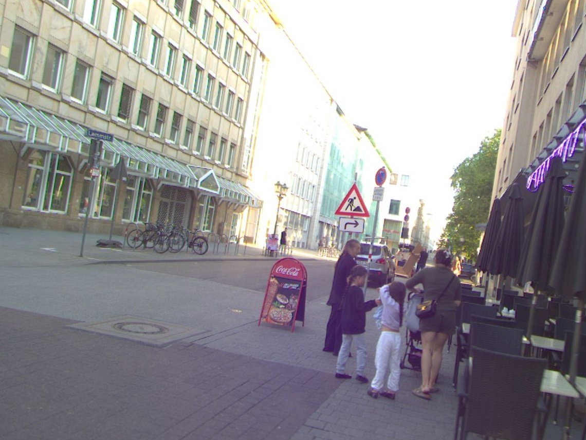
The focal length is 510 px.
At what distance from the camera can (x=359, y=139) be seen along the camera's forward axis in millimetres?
73753

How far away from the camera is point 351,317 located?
17.9 feet

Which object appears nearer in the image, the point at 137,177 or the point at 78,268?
the point at 78,268

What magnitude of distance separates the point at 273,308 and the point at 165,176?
714 inches

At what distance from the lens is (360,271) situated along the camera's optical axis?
5488mm

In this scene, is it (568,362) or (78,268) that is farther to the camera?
(78,268)

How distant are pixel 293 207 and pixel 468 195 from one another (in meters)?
22.1

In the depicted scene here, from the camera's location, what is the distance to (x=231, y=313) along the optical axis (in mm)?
9107

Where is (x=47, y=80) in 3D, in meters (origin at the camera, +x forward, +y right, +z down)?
(22.75, -10.41, -5.72)

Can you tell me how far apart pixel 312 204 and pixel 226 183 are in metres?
23.3

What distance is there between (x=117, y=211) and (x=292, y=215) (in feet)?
88.3

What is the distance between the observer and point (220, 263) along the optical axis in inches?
778

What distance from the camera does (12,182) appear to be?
18822mm

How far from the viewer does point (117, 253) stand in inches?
637

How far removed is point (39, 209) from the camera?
800 inches

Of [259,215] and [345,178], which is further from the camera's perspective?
[345,178]

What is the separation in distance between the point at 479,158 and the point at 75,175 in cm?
4693

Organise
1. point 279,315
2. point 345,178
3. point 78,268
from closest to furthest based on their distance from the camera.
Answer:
1. point 279,315
2. point 78,268
3. point 345,178

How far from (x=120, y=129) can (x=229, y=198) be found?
11005 millimetres

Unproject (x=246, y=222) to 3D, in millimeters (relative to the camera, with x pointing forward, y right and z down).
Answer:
(42550, -3789, 191)

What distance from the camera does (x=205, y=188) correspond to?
2860 centimetres

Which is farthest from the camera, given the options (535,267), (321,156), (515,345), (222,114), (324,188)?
(324,188)

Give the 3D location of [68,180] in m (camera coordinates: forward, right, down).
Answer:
(21.74, -9.21, -1.55)
